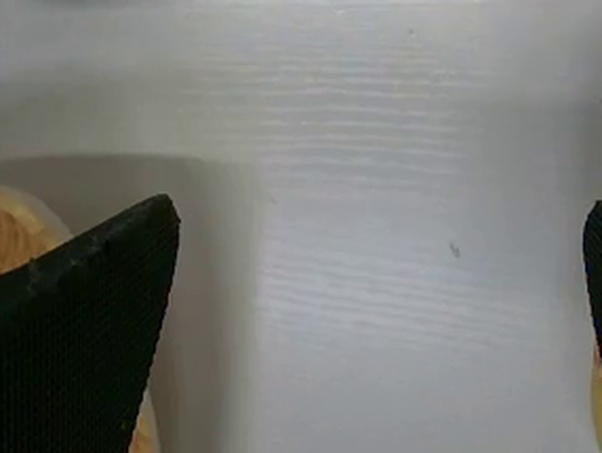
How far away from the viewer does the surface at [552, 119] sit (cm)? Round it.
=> ~26 cm
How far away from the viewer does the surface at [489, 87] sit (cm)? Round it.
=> ~26 cm
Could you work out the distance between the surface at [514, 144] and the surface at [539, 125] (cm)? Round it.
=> ~1 cm
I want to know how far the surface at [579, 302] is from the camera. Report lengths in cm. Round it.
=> ~27 cm
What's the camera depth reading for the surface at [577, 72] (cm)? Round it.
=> ~25 cm
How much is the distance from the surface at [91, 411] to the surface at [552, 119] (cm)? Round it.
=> ~18 cm
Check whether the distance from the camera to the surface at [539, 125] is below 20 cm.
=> no
